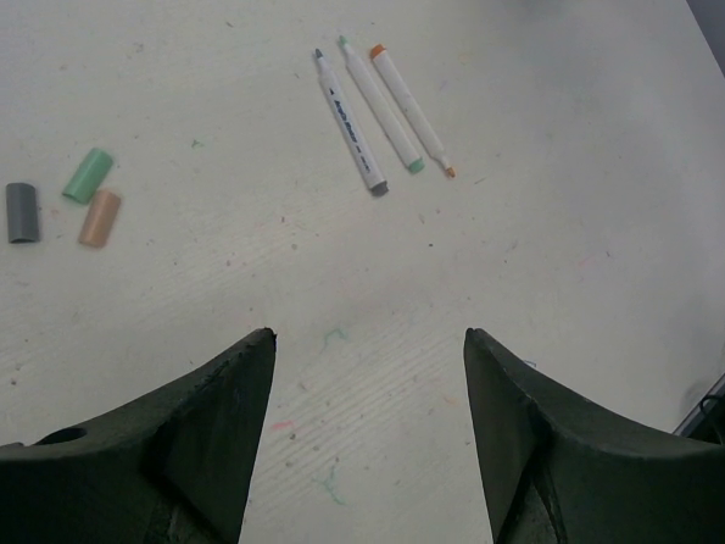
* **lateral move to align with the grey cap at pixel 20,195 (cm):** left by 18.6
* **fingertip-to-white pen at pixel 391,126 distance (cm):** 22.8
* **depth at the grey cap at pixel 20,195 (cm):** 24.2
